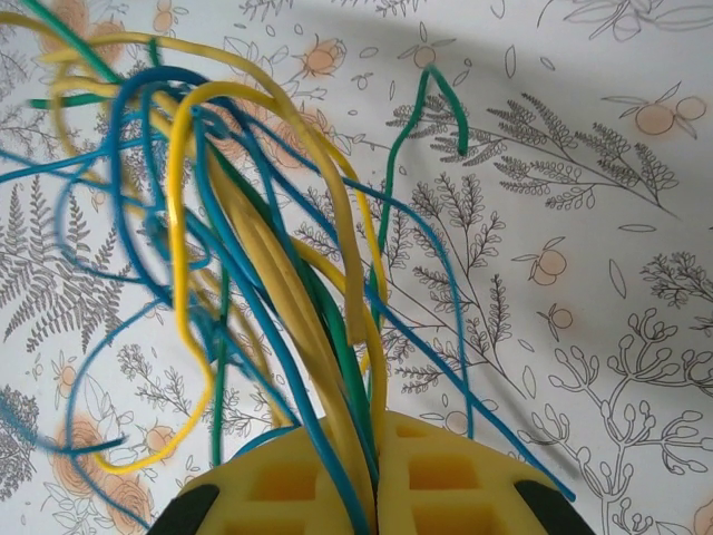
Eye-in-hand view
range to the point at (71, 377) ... 9.3 inches
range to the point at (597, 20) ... 6.3 inches
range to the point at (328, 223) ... 7.2 inches
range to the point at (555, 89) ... 6.4 inches
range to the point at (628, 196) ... 5.9 inches
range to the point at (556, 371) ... 6.1 inches
